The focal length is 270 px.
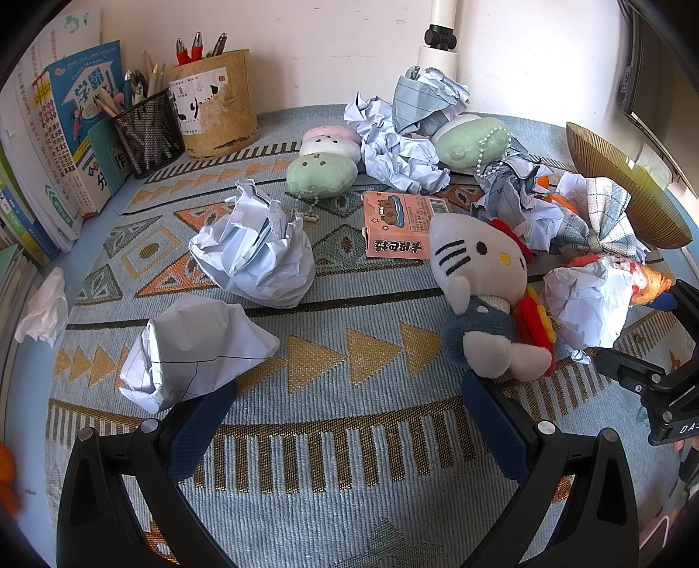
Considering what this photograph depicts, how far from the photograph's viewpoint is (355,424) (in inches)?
3.93

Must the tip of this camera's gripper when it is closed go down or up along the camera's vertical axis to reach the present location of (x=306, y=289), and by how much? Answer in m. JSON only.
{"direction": "up", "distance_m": 0.036}

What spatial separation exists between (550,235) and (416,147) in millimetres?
110

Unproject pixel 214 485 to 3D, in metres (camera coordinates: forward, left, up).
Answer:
(0.080, 0.054, -0.081)

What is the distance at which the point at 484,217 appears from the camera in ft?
0.484

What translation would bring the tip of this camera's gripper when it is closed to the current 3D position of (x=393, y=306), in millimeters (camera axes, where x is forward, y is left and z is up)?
(3, -25, 27)

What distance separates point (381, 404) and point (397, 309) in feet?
0.161

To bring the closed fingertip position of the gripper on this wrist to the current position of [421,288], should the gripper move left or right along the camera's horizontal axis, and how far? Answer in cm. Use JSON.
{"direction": "right", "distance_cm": 4.2}

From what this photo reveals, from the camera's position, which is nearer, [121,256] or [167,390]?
[167,390]

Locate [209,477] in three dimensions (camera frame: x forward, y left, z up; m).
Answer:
(0.082, 0.056, -0.078)

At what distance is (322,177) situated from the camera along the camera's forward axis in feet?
0.540

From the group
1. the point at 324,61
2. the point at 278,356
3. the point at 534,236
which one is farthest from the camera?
the point at 324,61

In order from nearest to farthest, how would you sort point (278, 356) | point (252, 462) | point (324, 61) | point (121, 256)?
point (252, 462)
point (278, 356)
point (121, 256)
point (324, 61)

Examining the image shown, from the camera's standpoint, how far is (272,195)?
194mm

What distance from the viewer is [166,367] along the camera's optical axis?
6.8 centimetres

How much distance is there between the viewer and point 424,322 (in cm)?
12.8

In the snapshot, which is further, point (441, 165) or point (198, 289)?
point (441, 165)

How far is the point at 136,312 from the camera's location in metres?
0.130

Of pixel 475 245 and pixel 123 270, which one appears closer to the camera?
pixel 475 245

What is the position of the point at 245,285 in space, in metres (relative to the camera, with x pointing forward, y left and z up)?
(0.117, 0.045, 0.002)

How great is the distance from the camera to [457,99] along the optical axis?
144 millimetres

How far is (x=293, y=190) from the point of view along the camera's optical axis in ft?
0.574

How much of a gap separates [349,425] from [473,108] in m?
0.439

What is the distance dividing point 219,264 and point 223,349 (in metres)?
0.045

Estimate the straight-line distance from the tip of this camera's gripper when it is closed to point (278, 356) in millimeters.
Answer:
33

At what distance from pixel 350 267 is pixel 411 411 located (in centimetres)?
8.4

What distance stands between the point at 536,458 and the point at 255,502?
101 millimetres
